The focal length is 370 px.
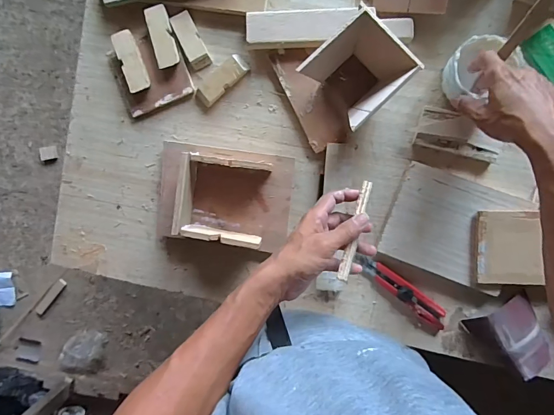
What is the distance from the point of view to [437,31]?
528mm

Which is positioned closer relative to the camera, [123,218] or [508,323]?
[508,323]

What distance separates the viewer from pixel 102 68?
0.585 meters

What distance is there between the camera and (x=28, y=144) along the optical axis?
1.452m

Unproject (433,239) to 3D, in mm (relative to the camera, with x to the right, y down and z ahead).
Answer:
(229, 47, 542)

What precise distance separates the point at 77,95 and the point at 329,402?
1.890 ft

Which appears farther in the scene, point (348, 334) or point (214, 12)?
point (214, 12)

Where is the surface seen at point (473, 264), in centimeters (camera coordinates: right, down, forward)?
(28.1, 8.2, 53.2)

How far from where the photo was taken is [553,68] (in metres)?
0.517

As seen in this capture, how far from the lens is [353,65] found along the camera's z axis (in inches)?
20.68

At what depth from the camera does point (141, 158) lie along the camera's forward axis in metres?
0.586

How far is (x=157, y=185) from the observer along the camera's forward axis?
582 millimetres

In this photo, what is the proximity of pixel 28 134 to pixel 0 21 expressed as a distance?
468 mm

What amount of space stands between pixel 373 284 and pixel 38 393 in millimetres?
1572

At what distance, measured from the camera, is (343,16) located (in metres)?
0.526

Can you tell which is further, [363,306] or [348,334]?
[363,306]

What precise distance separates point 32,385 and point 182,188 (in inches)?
57.79

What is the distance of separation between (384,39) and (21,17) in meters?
1.601

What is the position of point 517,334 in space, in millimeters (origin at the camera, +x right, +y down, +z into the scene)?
(339, 180, 529)

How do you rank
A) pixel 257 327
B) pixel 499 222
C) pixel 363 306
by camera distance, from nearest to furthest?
pixel 257 327
pixel 499 222
pixel 363 306

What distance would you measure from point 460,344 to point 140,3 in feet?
2.340

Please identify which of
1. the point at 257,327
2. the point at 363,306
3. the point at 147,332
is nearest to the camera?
the point at 257,327

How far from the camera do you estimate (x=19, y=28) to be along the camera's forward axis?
142.5 cm
